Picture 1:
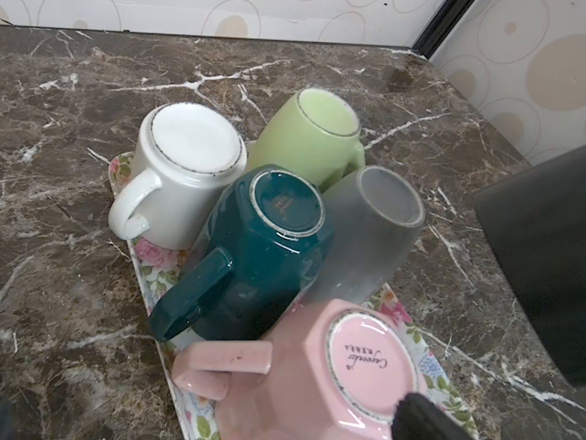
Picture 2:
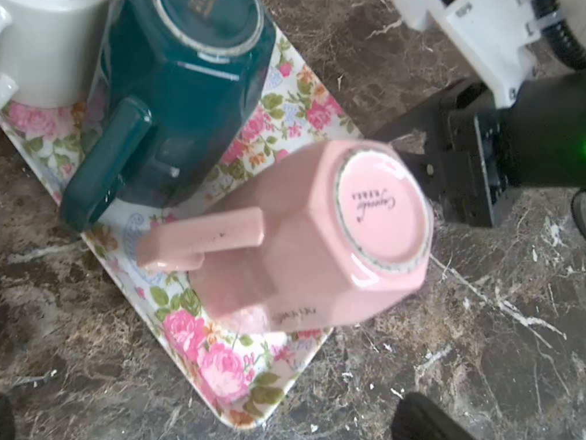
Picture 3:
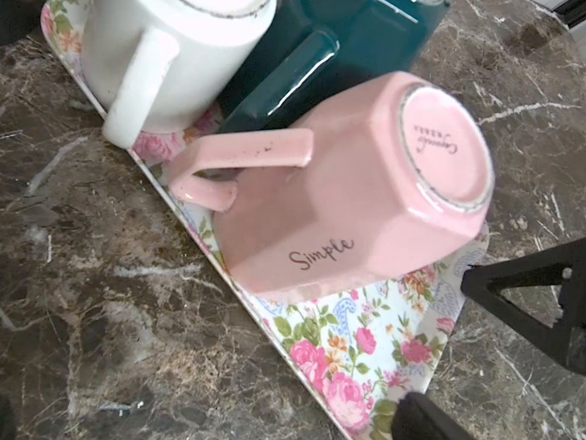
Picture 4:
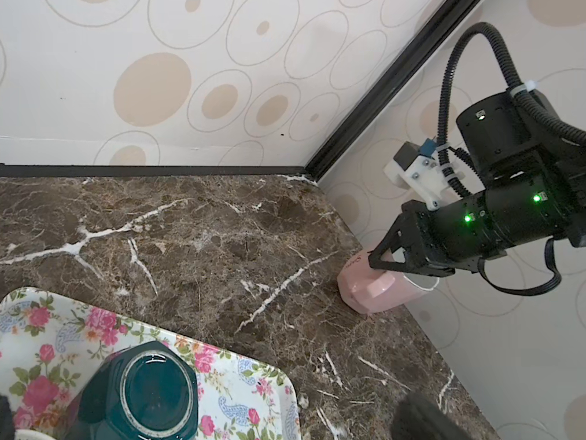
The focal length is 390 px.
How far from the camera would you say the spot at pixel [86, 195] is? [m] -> 0.413
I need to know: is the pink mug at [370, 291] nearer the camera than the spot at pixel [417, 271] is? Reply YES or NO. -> NO
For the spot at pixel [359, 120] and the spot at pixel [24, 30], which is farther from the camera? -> spot at pixel [359, 120]
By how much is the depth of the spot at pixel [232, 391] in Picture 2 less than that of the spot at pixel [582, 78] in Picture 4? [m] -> 0.380
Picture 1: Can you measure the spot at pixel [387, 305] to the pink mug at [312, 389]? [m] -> 0.202
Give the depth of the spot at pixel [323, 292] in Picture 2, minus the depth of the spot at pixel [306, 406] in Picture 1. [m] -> -0.026
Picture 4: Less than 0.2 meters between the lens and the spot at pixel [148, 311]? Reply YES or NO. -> NO
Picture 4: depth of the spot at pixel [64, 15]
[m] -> 0.322
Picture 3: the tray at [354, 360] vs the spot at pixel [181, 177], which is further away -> tray at [354, 360]
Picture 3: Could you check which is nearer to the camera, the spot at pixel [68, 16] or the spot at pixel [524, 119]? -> spot at pixel [68, 16]
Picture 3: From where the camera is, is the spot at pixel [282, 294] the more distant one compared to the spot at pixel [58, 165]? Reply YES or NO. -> YES
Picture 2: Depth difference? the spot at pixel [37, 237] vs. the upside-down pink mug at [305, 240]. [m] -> 0.034
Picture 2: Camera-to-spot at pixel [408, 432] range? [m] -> 0.100
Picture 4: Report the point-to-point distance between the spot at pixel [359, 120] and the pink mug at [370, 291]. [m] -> 0.346
